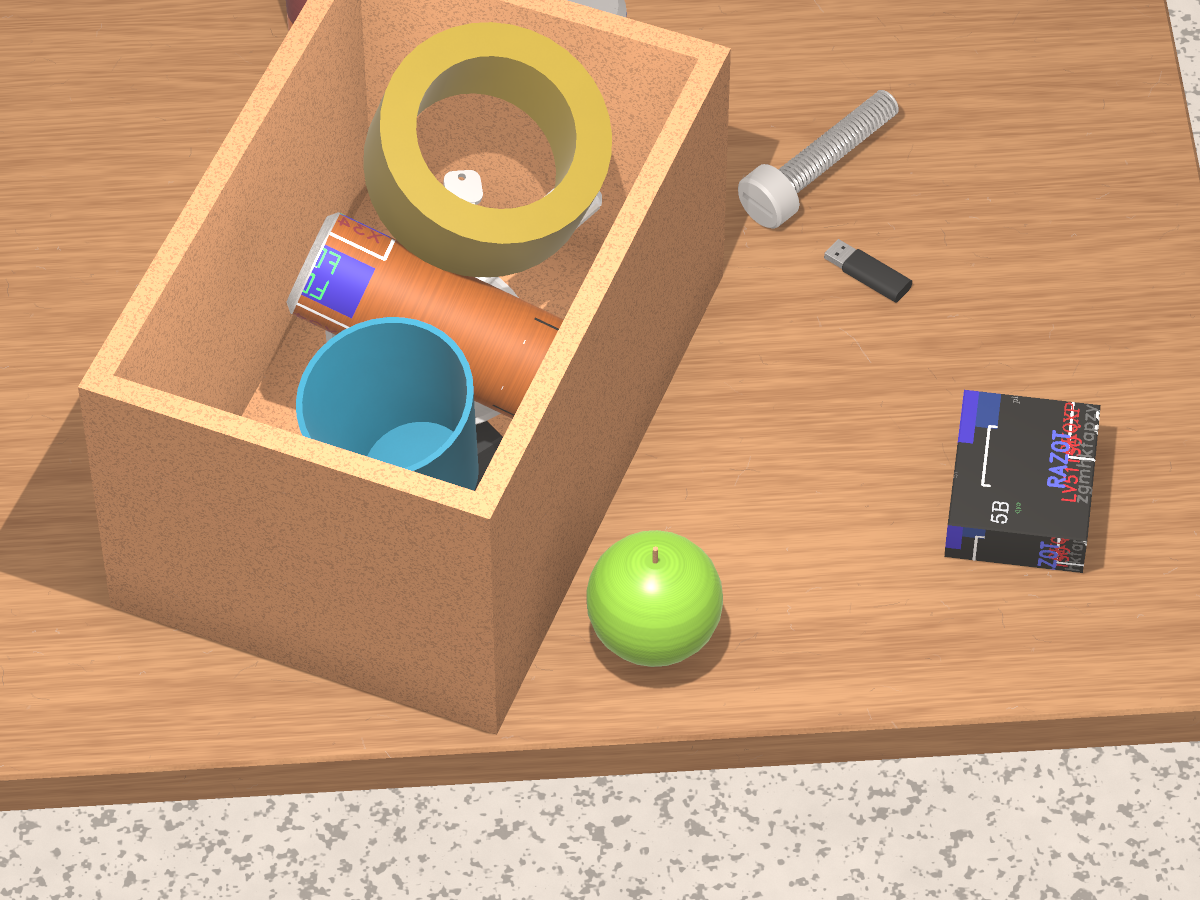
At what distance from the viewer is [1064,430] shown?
2.188 metres

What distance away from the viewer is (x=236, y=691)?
2128 mm

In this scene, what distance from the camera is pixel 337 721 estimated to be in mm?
2118

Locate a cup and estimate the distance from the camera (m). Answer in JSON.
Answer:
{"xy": [394, 398], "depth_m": 2.119}

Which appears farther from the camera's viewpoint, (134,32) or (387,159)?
(134,32)

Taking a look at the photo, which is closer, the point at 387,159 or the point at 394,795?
the point at 387,159

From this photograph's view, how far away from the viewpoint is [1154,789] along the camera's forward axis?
302.3cm

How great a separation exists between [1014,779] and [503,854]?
34.7cm

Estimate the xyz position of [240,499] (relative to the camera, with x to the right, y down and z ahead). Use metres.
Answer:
(-0.163, 0.022, 2.043)

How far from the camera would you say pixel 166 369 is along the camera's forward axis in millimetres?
2095

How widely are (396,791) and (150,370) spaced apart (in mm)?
987

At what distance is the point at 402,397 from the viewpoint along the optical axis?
211.9cm

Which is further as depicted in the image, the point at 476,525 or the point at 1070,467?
the point at 1070,467

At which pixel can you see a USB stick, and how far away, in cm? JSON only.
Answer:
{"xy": [868, 270], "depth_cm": 227.5}

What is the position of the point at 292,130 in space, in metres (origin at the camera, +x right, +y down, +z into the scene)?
(-0.148, -0.153, 2.166)

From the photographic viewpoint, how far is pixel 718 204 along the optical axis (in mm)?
2224

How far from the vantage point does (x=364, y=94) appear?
7.407ft

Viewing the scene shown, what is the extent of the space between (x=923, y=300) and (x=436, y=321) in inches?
11.38

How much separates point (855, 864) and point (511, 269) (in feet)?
3.149
